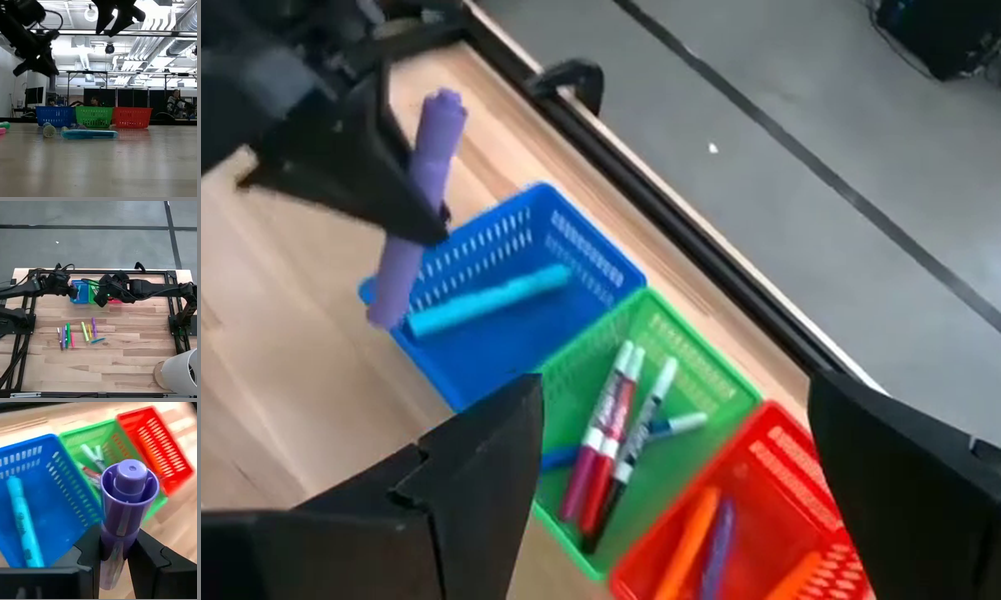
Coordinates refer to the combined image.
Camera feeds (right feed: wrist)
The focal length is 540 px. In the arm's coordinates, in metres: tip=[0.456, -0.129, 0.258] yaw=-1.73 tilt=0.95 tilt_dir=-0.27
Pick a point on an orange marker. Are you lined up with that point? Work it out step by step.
Orange marker: pixel (698, 533)
Going straight down, the gripper lands at: (588, 566)
Gap right in the picture ≈ 0.069 m
Gap up in the picture ≈ 0.020 m
Picture right, in the arm's axes = (cos(yaw), sin(yaw)) = (cos(-1.73), sin(-1.73)) = (-0.159, -0.987)
Picture up, in the arm's axes = (-sin(yaw), cos(yaw)) = (0.987, -0.159)
Move = gap right · picture right + gap up · picture up = 0.069 · (-0.159, -0.987) + 0.020 · (0.987, -0.159) = (0.009, -0.071) m
Goal = tip + move = (0.456, -0.129) + (0.009, -0.071) = (0.465, -0.200) m
Length of the move = √(0.009² + (-0.071)²) = 0.072 m
Lined up (within 0.02 m)? 0.072 ≥ 0.02, so no
